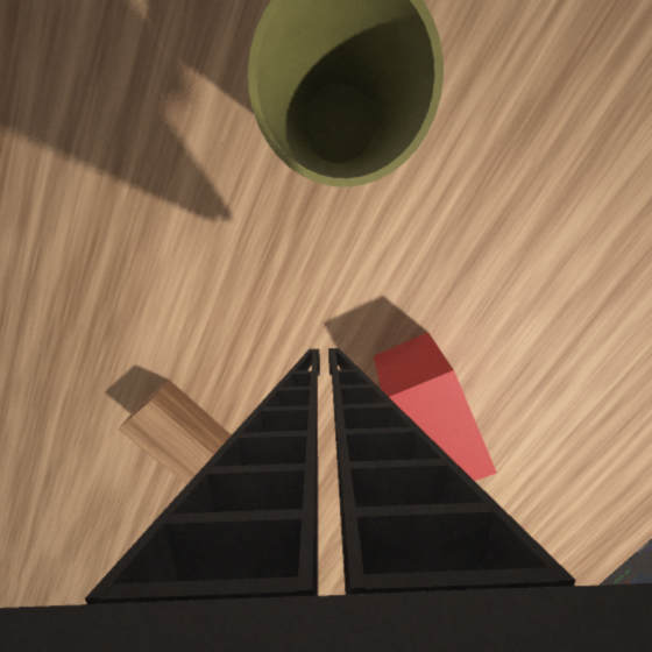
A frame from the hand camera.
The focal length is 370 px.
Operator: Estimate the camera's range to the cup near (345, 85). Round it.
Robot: approximately 21 cm
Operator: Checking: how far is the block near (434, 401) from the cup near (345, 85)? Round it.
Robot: approximately 19 cm
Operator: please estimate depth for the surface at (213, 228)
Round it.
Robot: approximately 24 cm
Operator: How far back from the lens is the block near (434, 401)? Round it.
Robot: approximately 22 cm
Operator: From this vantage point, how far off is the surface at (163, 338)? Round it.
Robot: approximately 27 cm
